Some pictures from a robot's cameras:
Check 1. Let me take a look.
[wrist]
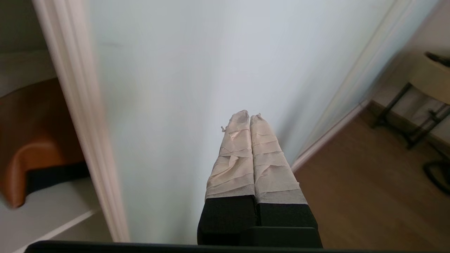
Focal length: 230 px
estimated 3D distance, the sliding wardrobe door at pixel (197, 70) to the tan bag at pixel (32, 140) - 12 in.
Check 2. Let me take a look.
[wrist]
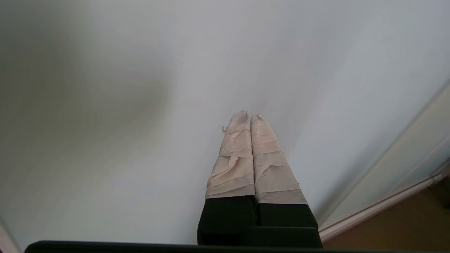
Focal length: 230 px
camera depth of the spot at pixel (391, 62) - 16 in.
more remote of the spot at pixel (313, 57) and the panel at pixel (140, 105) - The spot at pixel (313, 57).
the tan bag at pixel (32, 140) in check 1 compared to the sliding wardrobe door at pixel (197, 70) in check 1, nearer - The sliding wardrobe door.
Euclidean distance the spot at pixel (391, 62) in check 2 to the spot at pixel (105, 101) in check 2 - 18 in.
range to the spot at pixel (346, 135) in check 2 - 19 in.
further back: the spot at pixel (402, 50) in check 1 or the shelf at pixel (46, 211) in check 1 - The spot at pixel (402, 50) in check 1.
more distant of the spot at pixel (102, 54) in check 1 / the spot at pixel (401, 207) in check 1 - The spot at pixel (401, 207) in check 1.
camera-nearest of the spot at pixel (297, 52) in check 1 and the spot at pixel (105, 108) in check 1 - The spot at pixel (105, 108) in check 1.
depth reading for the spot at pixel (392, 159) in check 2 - 30 in.
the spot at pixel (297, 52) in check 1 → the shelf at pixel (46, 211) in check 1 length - 22 in.
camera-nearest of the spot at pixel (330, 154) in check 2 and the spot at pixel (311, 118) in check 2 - The spot at pixel (311, 118) in check 2.
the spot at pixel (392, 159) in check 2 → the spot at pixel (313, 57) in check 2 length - 27 in.
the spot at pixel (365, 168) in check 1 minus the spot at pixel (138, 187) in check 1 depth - 46 in.
